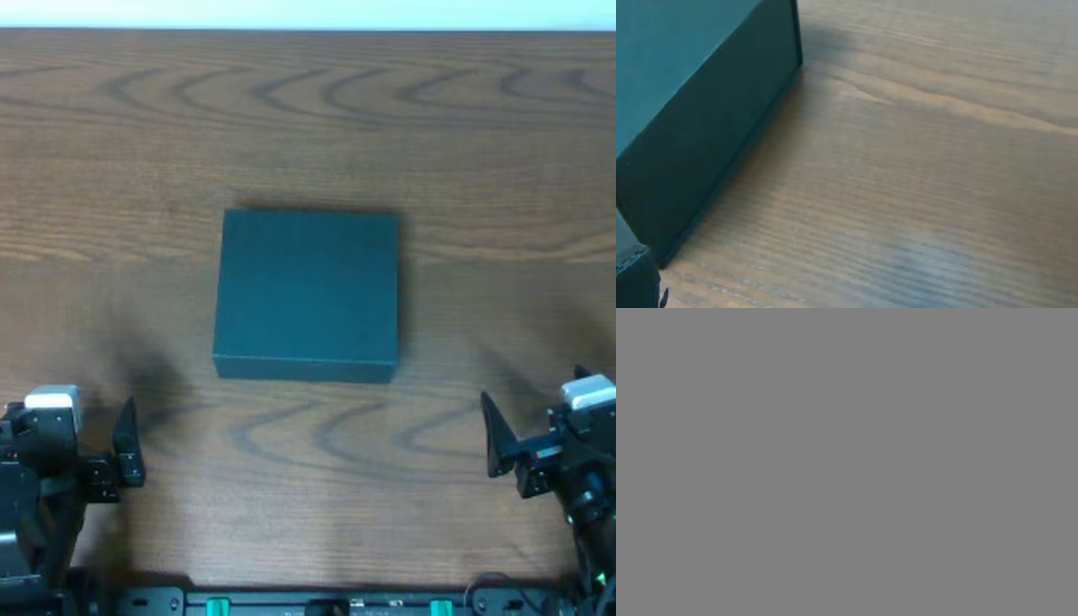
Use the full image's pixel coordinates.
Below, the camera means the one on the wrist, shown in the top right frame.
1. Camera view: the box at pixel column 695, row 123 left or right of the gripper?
Left
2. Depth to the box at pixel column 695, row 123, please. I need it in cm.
About 23.7 cm
